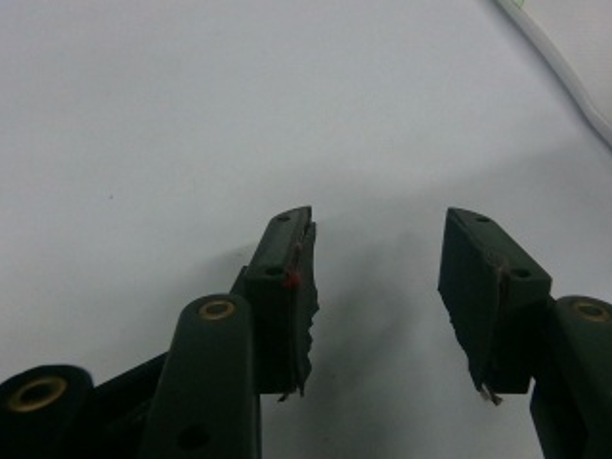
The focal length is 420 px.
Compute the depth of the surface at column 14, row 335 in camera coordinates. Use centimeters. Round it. 13 cm
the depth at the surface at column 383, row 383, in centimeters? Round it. 12 cm
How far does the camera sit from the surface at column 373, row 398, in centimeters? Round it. 12 cm
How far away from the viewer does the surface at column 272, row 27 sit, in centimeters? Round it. 18 cm
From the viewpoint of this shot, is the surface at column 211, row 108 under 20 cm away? yes
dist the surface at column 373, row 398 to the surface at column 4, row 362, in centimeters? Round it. 11 cm
